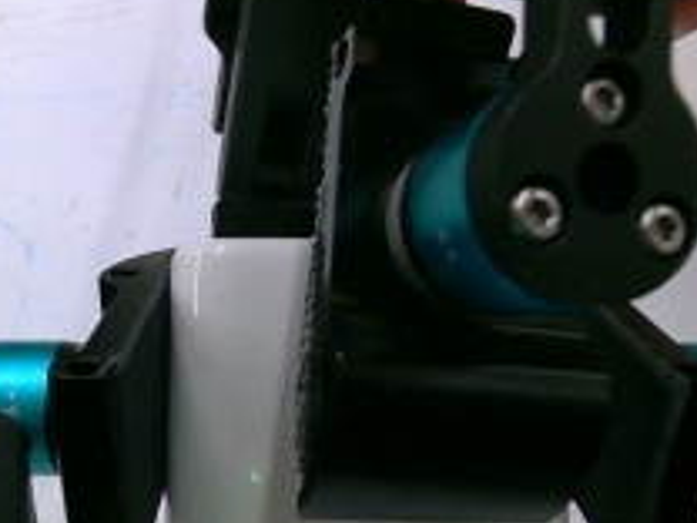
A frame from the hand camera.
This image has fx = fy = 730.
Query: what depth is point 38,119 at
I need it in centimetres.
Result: 35.7 cm
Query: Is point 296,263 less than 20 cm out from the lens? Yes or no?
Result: yes
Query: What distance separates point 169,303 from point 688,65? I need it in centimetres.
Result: 29.4 cm
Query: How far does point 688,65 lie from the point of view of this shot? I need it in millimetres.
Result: 323 mm
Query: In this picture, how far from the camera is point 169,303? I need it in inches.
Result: 3.9 in
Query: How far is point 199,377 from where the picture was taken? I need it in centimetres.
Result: 9.4 cm
